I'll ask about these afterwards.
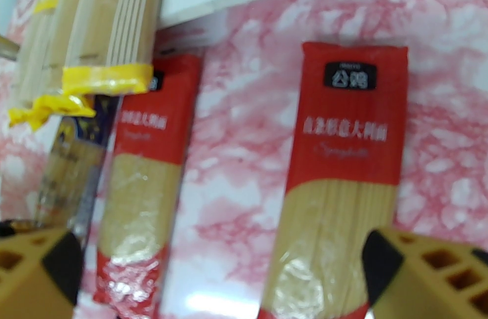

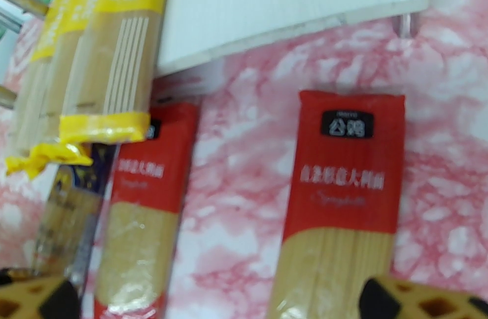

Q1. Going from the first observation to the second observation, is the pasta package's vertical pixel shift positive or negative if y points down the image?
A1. Positive

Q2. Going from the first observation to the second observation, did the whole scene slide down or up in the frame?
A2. Down

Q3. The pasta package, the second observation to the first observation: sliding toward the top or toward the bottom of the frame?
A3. Toward the top

